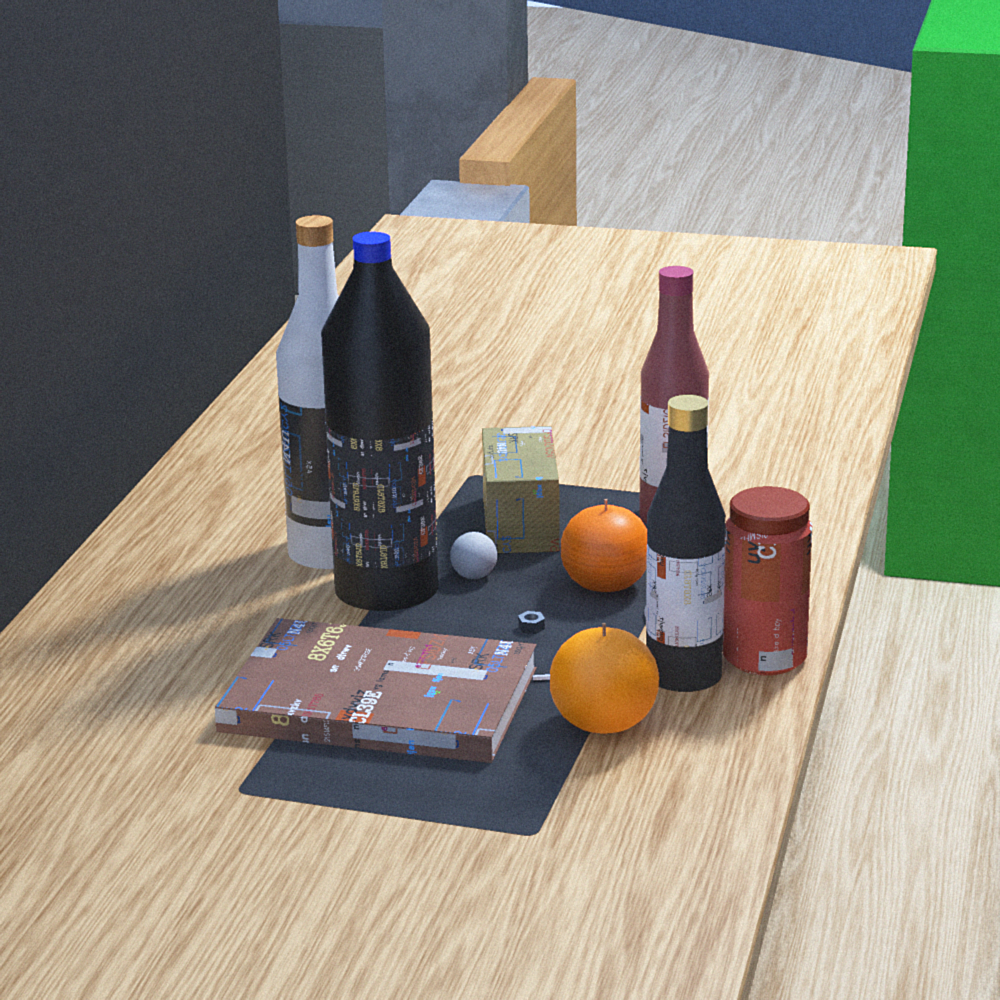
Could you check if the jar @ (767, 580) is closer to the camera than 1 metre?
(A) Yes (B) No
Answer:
(B) No
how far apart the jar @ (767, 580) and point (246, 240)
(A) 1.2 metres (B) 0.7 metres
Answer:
(A) 1.2 metres
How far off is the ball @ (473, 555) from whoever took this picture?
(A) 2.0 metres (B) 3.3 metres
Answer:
(A) 2.0 metres
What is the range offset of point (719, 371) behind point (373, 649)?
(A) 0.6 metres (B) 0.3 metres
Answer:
(A) 0.6 metres
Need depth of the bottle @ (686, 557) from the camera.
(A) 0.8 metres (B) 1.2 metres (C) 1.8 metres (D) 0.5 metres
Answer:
(C) 1.8 metres
